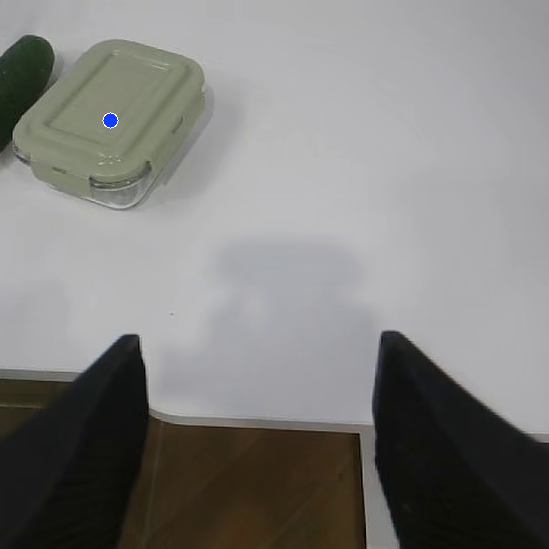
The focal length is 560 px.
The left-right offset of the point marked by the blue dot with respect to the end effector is 9.8 cm left.
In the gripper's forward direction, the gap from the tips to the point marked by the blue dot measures 30.5 cm.
